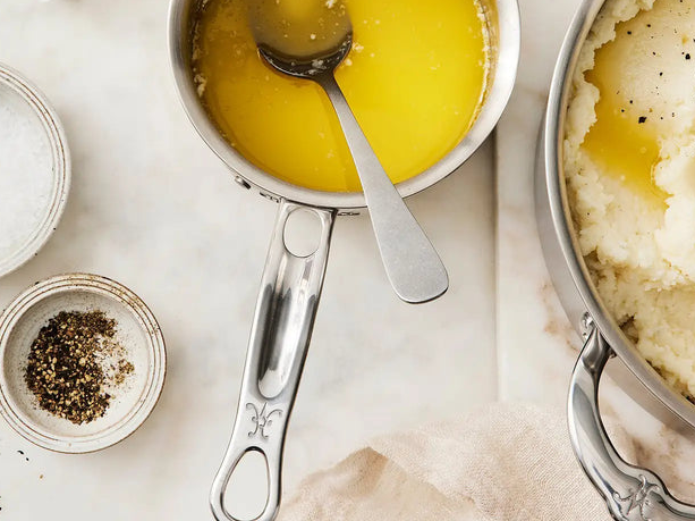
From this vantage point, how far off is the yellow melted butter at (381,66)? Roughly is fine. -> Approx. 23 inches.
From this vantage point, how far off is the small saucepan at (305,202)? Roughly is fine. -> Approx. 22 inches.
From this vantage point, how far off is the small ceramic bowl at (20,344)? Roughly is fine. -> Approx. 24 inches.
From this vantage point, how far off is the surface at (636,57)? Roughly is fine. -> Approx. 22 inches.
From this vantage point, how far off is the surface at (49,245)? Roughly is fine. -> Approx. 24 inches.
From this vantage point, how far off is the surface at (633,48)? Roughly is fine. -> Approx. 22 inches.
